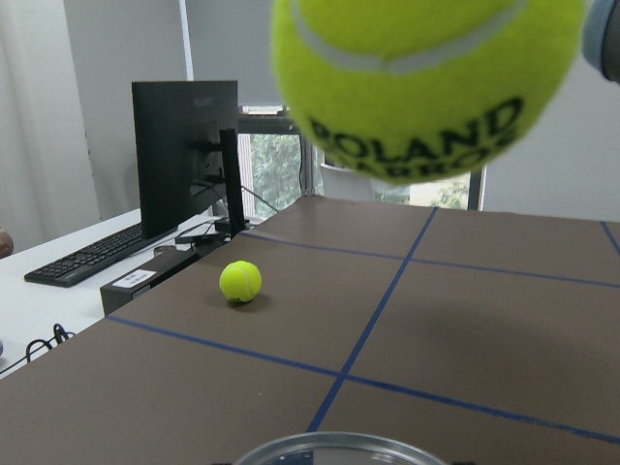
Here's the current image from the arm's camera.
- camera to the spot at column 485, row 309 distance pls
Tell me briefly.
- 31.2 in from the camera.
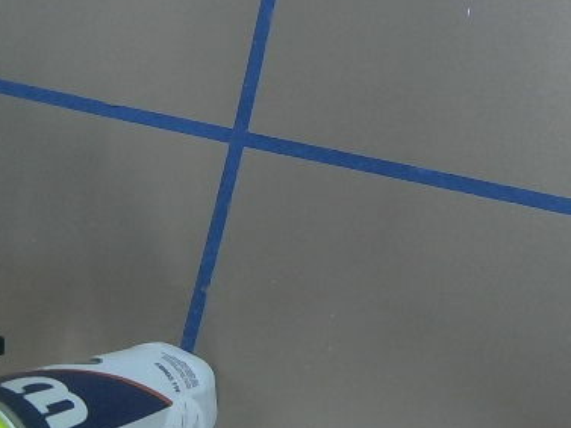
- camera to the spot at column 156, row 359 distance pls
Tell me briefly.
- 16.4 in from the camera.
